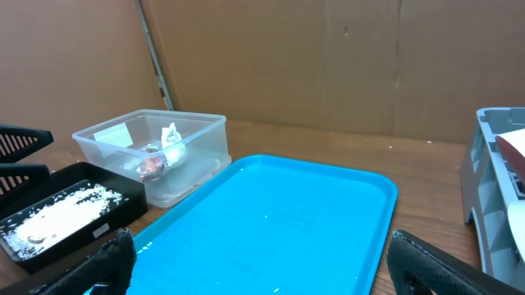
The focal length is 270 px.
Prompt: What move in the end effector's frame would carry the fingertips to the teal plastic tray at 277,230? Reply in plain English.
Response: In the end effector's own frame, reaching the teal plastic tray at 277,230 takes a move of 2.3 cm right, 18.6 cm down and 21.3 cm forward.

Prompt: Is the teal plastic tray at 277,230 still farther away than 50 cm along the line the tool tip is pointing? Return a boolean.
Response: false

